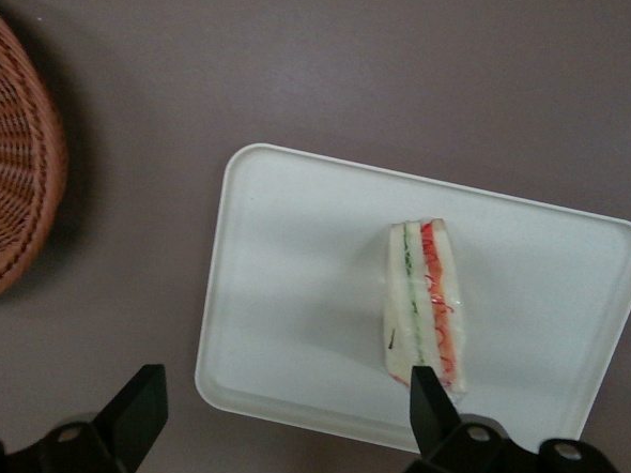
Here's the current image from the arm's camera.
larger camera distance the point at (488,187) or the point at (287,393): The point at (287,393)
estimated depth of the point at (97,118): 37.5 cm
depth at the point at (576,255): 36.5 cm
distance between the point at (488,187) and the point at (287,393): 27.5 cm
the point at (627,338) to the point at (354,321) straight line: 25.3 cm
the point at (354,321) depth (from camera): 39.5 cm
